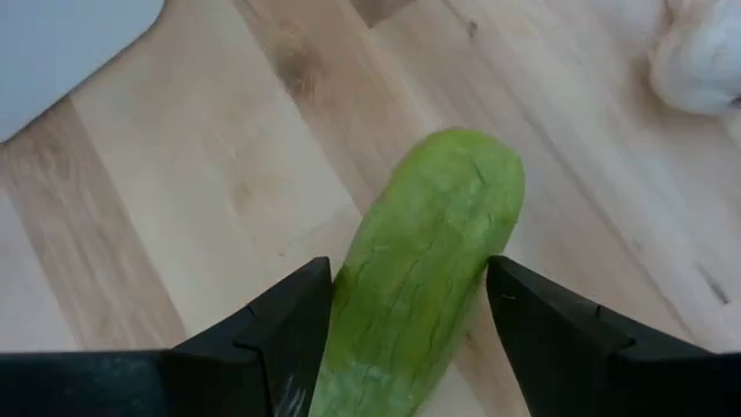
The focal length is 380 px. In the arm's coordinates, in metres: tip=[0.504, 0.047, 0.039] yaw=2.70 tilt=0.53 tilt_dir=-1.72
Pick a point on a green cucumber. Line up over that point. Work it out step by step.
Green cucumber: pixel (441, 218)
Where the gripper would land: (412, 274)
Error right in the image ≈ 0.009 m
Error up in the image ≈ 0.016 m
Image right, in the arm's axes = (cos(yaw), sin(yaw)) = (cos(2.70), sin(2.70)) = (-0.904, 0.427)
Image up, in the arm's axes = (-sin(yaw), cos(yaw)) = (-0.427, -0.904)
Move = error right * image right + error up * image up = 0.009 * (-0.904, 0.427) + 0.016 * (-0.427, -0.904) = (-0.015, -0.011) m
Goal = tip + move = (0.504, 0.047) + (-0.015, -0.011) = (0.489, 0.036) m
Distance to move = sqrt((-0.015)^2 + (-0.011)^2) = 0.019 m
Lined up to begin with (within 0.02 m)? 0.019 < 0.02, so yes
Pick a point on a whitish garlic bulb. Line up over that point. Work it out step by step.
Whitish garlic bulb: pixel (696, 57)
Where the gripper would land: (412, 274)
Error right in the image ≈ 0.086 m
Error up in the image ≈ 0.065 m
Image right, in the arm's axes = (cos(yaw), sin(yaw)) = (cos(2.70), sin(2.70)) = (-0.904, 0.427)
Image up, in the arm's axes = (-sin(yaw), cos(yaw)) = (-0.427, -0.904)
Move = error right * image right + error up * image up = 0.086 * (-0.904, 0.427) + 0.065 * (-0.427, -0.904) = (-0.105, -0.022) m
Goal = tip + move = (0.504, 0.047) + (-0.105, -0.022) = (0.399, 0.025) m
Distance to move = sqrt((-0.105)^2 + (-0.022)^2) = 0.107 m
Lined up to begin with (within 0.02 m)? 0.107 >= 0.02, so no
